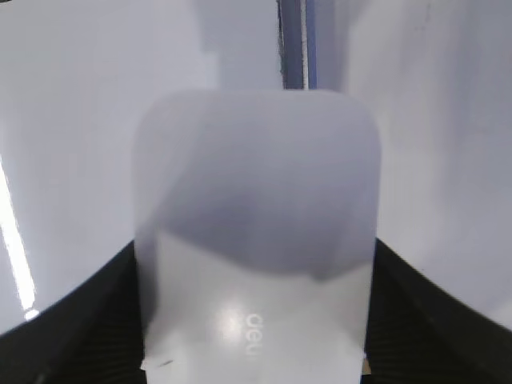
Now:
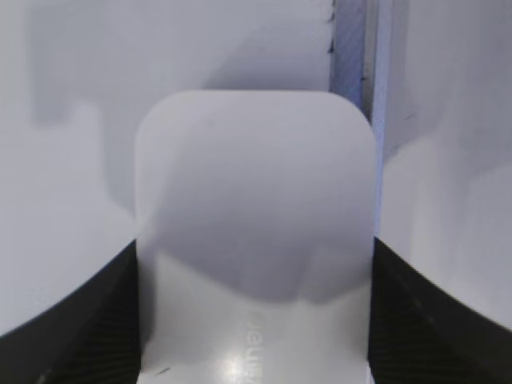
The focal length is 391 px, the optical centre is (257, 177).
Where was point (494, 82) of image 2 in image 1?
out of view
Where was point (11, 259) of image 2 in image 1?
out of view
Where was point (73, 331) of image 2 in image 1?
on the gripper
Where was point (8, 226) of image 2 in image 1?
out of view
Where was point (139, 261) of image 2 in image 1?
on the gripper
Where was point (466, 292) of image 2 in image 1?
out of view
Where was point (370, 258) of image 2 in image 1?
on the gripper
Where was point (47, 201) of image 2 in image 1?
out of view
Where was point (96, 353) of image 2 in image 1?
on the gripper
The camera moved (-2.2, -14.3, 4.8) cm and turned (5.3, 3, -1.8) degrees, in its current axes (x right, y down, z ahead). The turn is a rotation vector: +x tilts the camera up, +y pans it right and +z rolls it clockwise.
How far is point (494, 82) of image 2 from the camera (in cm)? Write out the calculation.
In image 1: out of view, so can't triangulate
Estimated depth: about 14.3 cm
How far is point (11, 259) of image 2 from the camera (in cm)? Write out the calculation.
In image 1: out of view, so can't triangulate
Estimated depth: about 13.7 cm
